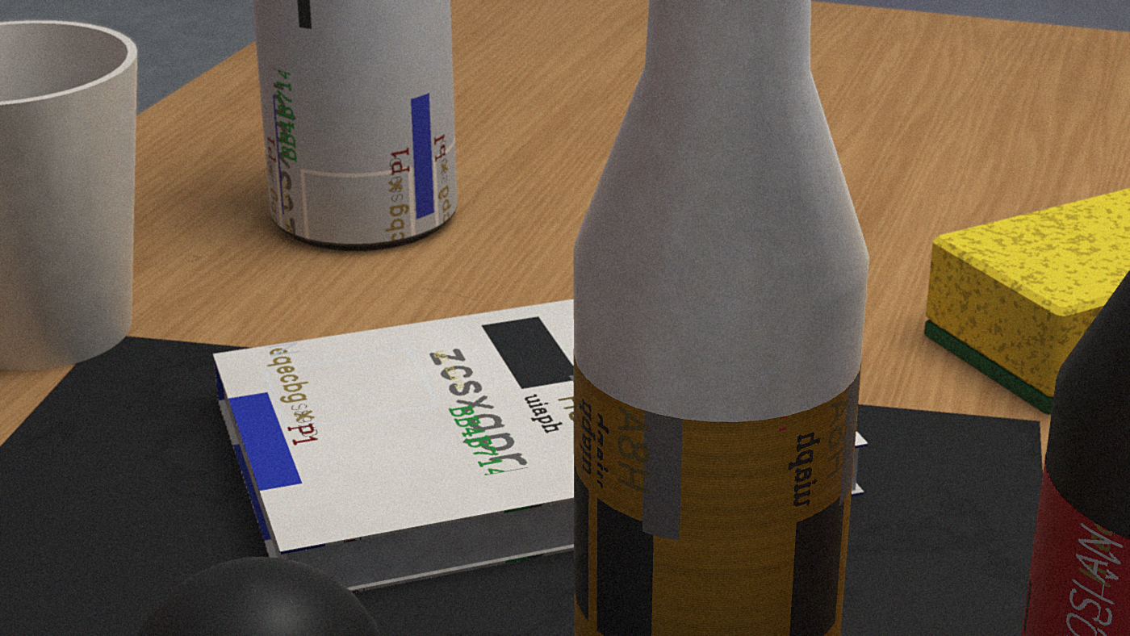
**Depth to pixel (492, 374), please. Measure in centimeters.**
57.6 cm.

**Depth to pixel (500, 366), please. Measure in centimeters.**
58.1 cm.

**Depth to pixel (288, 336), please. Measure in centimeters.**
63.9 cm.

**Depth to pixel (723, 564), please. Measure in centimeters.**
37.2 cm.

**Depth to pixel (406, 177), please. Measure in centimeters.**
69.0 cm.

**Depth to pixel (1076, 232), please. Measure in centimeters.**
62.2 cm.

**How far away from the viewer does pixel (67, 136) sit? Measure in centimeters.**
57.8 cm.

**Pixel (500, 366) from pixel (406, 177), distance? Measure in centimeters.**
13.5 cm.

